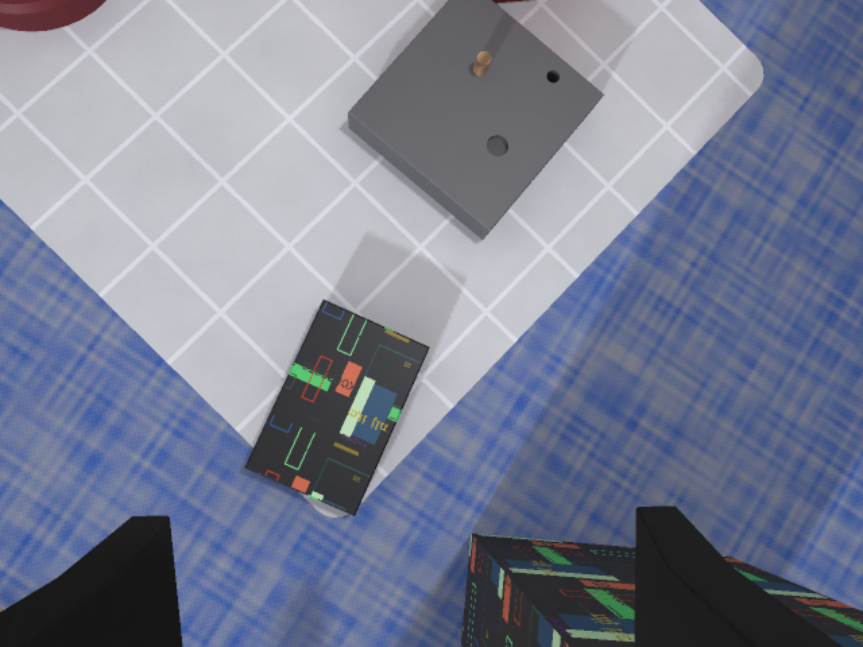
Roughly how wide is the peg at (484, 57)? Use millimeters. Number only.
6
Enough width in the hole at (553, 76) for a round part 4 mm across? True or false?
true
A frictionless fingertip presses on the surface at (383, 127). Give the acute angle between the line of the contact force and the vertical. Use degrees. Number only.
0
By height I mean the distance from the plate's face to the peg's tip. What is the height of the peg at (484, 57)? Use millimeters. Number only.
13
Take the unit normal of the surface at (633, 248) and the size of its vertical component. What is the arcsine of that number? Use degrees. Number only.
90
